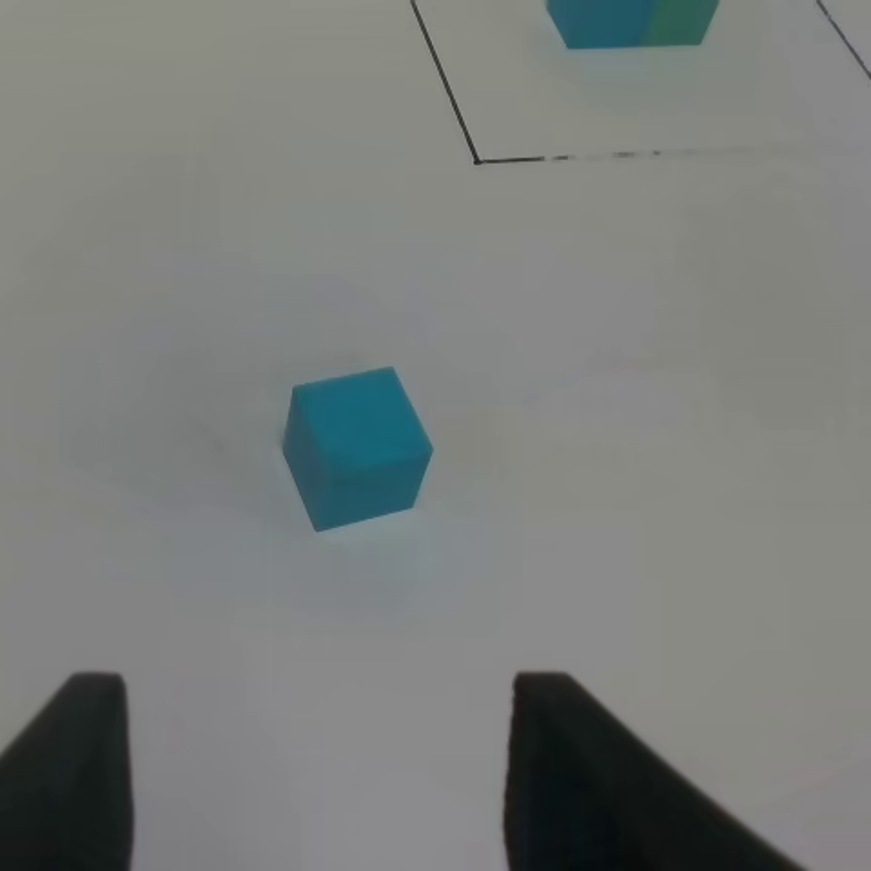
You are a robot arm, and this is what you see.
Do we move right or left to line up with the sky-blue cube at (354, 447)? right
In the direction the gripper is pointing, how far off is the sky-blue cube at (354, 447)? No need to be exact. 24 cm
